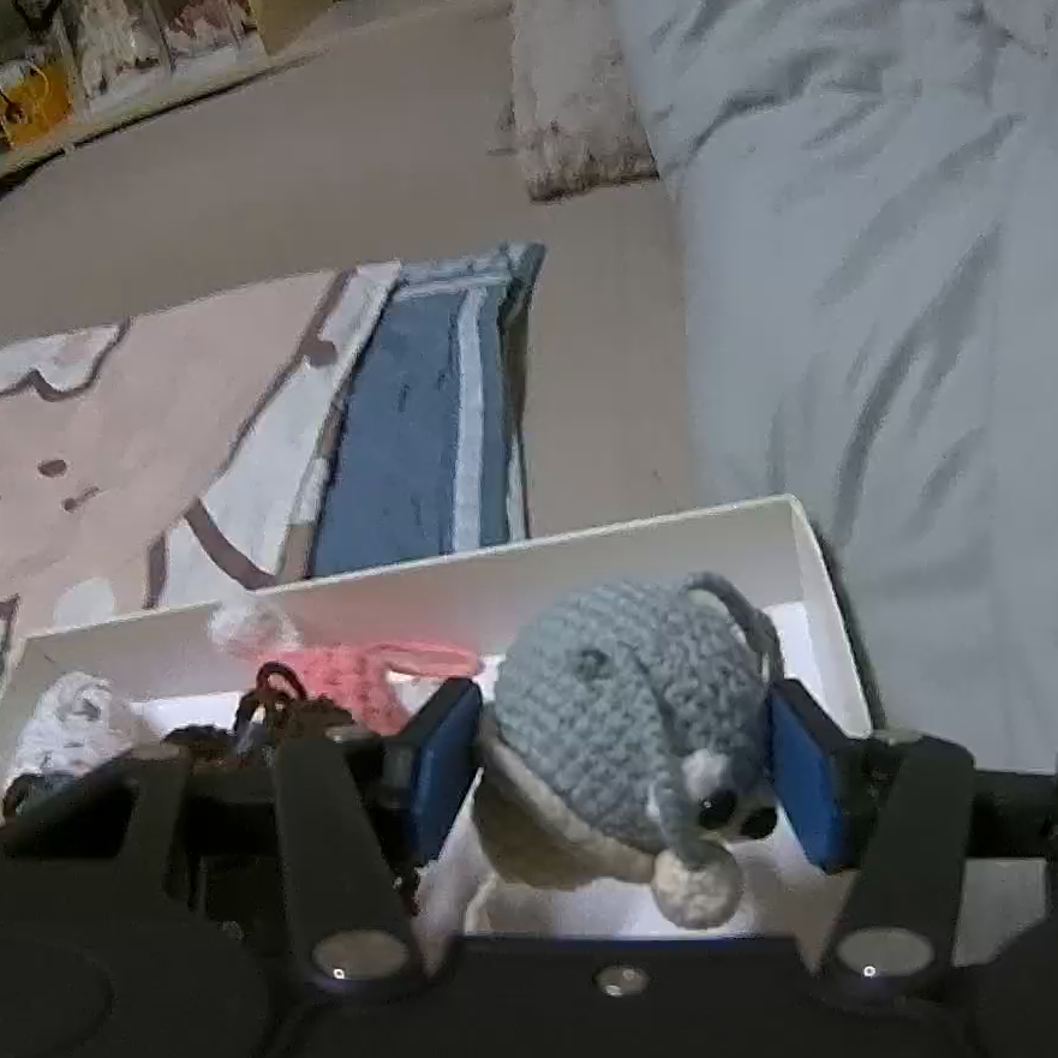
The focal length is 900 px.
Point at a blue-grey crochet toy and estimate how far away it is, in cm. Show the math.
Location: (621, 741)
Endpoints: (495, 695), (766, 769)
Span in the image = sqrt((766 - 495)^2 + (769 - 695)^2) = 281 px
Actual span: about 3.9 cm
Distance = focal length * actual span / span in the image = 900 * 3.9 / 281 = 12.5 cm
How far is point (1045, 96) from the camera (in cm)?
31.1
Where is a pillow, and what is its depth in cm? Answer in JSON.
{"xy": [574, 117], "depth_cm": 60.2}
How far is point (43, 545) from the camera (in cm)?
41.5
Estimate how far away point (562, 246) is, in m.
0.567
